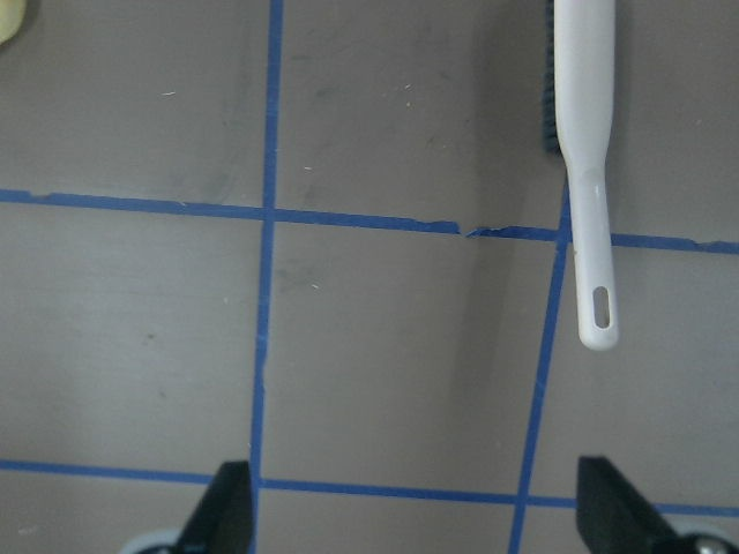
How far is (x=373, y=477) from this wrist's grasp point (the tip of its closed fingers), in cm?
33.5

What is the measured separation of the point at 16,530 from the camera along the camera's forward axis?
48.5cm

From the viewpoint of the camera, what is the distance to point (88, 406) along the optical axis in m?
0.462

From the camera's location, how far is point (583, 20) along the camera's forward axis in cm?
35.1

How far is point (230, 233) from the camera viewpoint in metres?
0.433

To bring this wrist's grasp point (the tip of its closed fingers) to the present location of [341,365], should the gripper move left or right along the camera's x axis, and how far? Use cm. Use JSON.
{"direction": "left", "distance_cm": 3.8}

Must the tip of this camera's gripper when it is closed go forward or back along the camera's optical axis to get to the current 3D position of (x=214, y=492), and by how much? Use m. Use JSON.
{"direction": "back", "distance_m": 0.033}

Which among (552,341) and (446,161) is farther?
(552,341)

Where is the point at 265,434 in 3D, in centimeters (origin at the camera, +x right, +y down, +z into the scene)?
(-9.2, 13.6, 46.6)

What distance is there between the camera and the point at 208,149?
1.377 feet

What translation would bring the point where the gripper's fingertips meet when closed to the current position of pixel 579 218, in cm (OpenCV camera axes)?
(13.1, -9.9, 20.8)

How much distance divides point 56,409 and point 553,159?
466 millimetres

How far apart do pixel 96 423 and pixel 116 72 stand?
0.292 meters

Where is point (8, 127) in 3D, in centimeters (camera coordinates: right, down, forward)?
(-28.3, -11.8, 41.6)

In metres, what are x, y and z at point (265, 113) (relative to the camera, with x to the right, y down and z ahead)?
(-0.082, -0.128, 0.414)

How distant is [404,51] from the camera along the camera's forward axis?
405 millimetres

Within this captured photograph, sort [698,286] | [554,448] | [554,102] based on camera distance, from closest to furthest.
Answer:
[554,102] < [698,286] < [554,448]

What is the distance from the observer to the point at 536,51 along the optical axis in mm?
405

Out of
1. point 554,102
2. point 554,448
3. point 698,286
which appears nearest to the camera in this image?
point 554,102

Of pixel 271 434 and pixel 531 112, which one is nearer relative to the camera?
pixel 531 112

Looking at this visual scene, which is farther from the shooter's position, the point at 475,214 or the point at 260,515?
the point at 260,515

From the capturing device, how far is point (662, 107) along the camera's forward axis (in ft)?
1.350

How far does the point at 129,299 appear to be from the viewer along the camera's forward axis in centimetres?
44.3

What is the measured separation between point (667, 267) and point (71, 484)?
54.6cm

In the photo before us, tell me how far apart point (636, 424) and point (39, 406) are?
517 mm

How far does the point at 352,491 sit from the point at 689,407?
0.302 m

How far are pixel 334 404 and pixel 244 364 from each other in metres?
0.084
